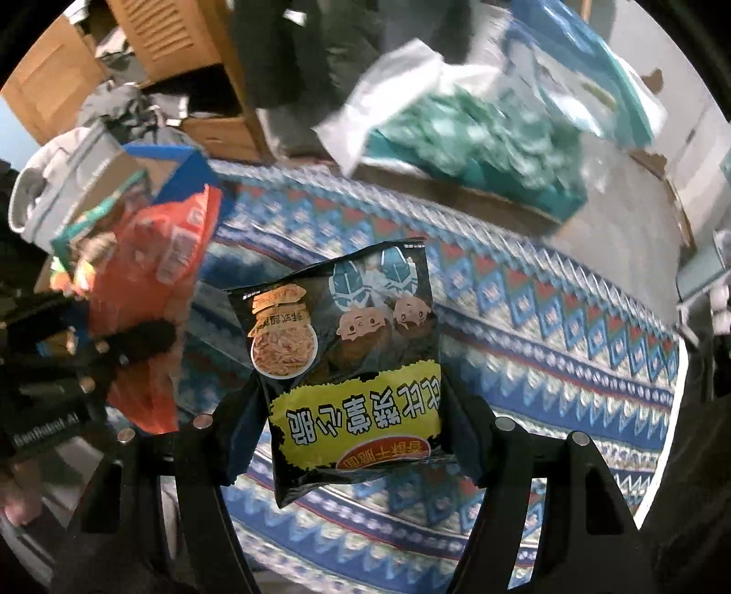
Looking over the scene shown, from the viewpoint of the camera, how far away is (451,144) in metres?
0.278

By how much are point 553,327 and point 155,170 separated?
1.841 ft

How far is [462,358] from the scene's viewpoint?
0.245 m

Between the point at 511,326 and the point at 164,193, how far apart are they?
0.367m

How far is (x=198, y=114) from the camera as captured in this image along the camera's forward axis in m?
0.755

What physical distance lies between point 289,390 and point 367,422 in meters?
0.028

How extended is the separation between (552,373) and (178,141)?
1152 mm

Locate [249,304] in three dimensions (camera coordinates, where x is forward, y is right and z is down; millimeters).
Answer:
(107, -41, 3)

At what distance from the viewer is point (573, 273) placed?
23.3 cm

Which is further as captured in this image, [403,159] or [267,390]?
[403,159]

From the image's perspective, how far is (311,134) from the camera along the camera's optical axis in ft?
2.239

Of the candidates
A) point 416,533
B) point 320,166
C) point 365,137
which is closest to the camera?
point 416,533

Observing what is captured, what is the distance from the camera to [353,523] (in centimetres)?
19.1

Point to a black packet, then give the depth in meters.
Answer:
(347,347), 0.094 meters

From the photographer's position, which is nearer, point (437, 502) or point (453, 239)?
point (437, 502)

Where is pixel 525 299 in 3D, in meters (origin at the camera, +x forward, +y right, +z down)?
(0.244, 0.172, 0.004)

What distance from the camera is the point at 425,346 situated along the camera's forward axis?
97 millimetres

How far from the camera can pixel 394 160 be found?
1.228ft
